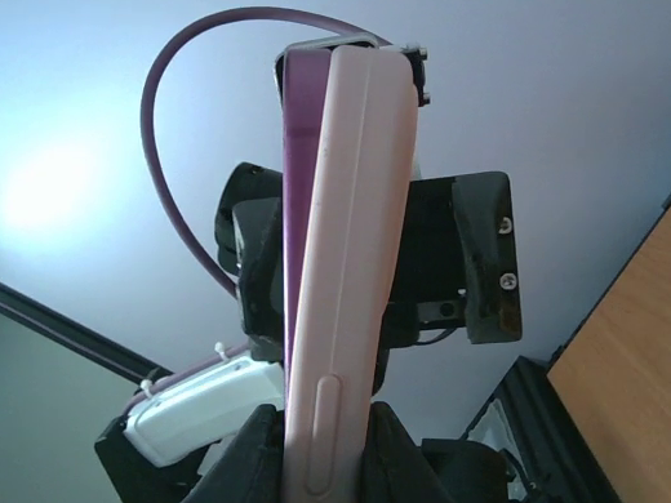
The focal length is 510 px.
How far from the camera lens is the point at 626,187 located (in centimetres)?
62.5

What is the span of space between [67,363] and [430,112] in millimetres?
660

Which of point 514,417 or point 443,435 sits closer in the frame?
point 514,417

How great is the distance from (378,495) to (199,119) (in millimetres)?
646

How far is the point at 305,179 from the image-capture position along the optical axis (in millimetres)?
89

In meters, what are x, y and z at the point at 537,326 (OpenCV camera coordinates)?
(0.272, 0.102, 0.690)

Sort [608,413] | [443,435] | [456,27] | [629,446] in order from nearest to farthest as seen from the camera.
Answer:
[629,446] < [608,413] < [456,27] < [443,435]

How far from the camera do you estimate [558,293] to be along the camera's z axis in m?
0.673

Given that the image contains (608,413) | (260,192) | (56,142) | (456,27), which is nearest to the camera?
(260,192)

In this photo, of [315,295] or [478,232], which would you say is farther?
[478,232]

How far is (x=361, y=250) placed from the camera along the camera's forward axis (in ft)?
0.236

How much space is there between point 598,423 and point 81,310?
70.1cm

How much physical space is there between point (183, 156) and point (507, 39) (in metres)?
0.428

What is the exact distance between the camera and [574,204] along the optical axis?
0.638m

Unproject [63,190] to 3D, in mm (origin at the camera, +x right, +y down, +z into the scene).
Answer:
(-387, -87, 701)

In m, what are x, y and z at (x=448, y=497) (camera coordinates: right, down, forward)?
(0.014, 0.030, 0.061)

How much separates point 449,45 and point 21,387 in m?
0.826

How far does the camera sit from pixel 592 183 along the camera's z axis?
2.061 feet

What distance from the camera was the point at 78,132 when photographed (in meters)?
0.673

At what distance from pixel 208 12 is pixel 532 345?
60.6 centimetres

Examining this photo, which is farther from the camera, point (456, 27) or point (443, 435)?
point (443, 435)

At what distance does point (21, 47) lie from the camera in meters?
0.645

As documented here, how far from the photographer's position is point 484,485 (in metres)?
0.393
